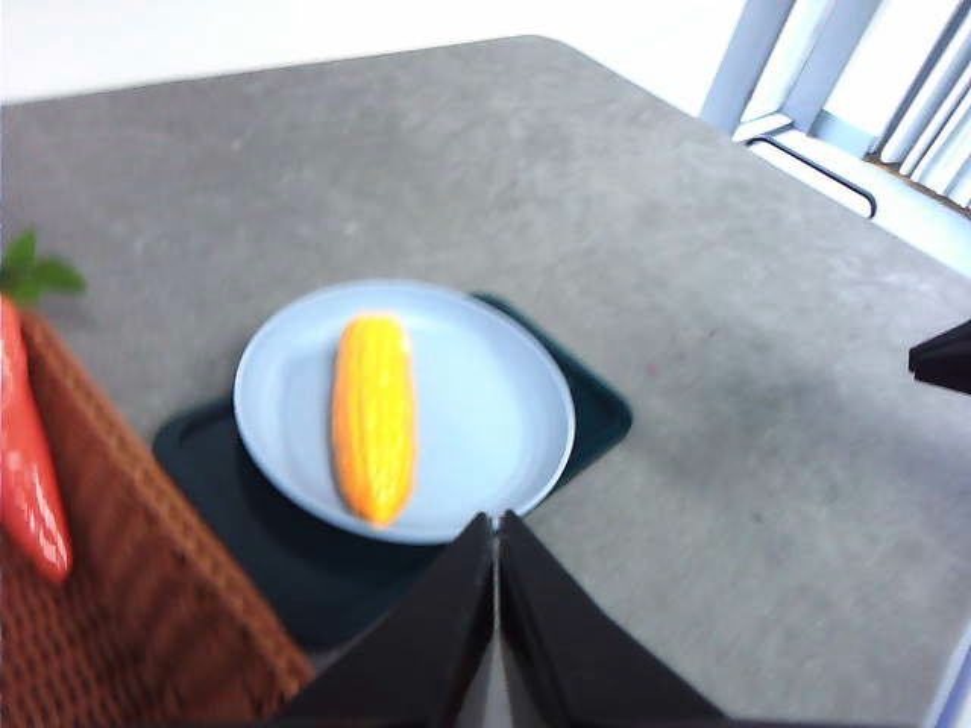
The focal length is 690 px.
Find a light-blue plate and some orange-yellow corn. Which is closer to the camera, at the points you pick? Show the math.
Light-blue plate: pixel (487, 408), depth ≈ 45.4 cm
Orange-yellow corn: pixel (375, 414), depth ≈ 38.0 cm
Comparison: 38.0 < 45.4
Answer: orange-yellow corn
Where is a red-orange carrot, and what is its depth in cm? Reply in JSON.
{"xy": [29, 455], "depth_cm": 30.9}
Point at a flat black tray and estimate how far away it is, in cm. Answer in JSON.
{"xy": [228, 487], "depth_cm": 37.1}
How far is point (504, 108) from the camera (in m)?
0.814
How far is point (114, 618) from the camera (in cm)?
30.0
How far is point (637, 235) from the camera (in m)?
0.672
